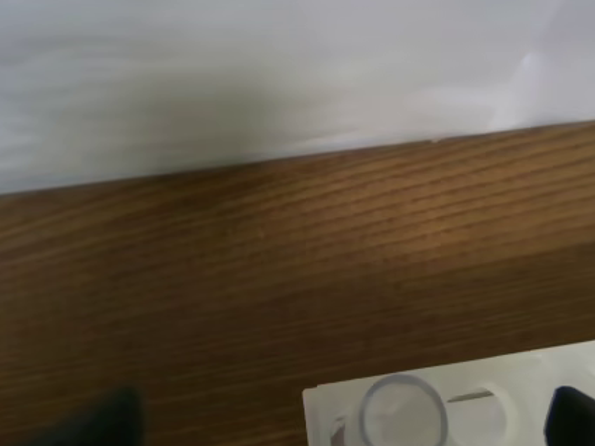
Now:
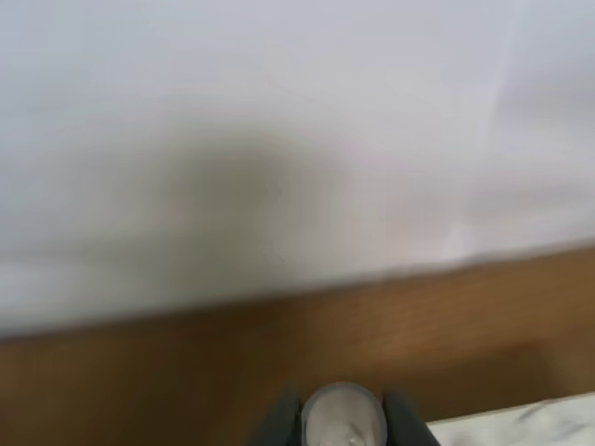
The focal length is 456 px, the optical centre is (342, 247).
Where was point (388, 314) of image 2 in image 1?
[411, 189]
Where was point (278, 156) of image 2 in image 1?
out of view
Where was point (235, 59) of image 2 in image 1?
out of view
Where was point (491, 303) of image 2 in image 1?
[556, 179]
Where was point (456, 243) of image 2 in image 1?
[515, 90]
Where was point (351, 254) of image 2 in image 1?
[363, 96]
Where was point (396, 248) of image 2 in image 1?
[429, 92]
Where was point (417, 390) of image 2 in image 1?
[453, 294]
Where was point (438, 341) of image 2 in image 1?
[483, 228]
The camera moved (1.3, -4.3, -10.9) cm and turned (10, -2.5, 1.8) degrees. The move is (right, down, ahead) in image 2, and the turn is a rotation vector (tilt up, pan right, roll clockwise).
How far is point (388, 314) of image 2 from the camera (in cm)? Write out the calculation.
Same point in image 1: (411, 189)
Lens distortion: small
With the camera's turn undone = (411, 189) rotated by (-10, 2.5, -1.8) degrees = (430, 266)
Parallax in y = 266 - 314 = -48 px
Pixels from centre = 266 - 247 = 19 px
Depth = (focal length × move down - pixels from centre × move ahead) / parallax = (456 × (-4.3) - 19 × (-10.9)) / (-48) = (-1960.8 - (-207.1)) / (-48) = -1753.7 / (-48) = 36.5 cm
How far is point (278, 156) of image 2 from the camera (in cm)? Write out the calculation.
Same point in image 1: out of view, so can't triangulate
Depth by eye ≈ 26.0 cm
